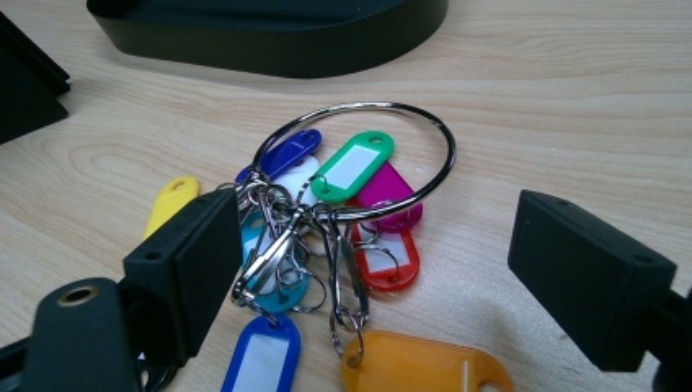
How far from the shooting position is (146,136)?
205mm

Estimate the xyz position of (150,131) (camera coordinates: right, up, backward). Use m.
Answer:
(-0.114, 0.038, -0.207)

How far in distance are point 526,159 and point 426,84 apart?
69mm

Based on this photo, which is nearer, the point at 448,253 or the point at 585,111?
the point at 448,253

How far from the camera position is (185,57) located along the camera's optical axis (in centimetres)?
24.6

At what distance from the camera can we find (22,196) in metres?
0.19

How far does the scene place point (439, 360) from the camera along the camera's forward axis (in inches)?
4.02

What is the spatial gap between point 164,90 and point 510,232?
0.736 feet

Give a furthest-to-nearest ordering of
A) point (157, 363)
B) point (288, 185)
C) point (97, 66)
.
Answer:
point (97, 66) > point (288, 185) > point (157, 363)

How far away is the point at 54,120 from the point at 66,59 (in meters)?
0.10

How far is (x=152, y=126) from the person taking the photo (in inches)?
8.25

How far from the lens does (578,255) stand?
0.07 m

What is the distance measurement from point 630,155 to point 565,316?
0.10m

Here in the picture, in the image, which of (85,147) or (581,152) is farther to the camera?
(85,147)

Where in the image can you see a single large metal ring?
(359, 155)

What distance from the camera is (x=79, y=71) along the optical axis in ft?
0.90

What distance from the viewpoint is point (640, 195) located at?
0.420 ft

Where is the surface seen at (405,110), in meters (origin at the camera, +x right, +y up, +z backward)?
(0.030, 0.043, -0.177)
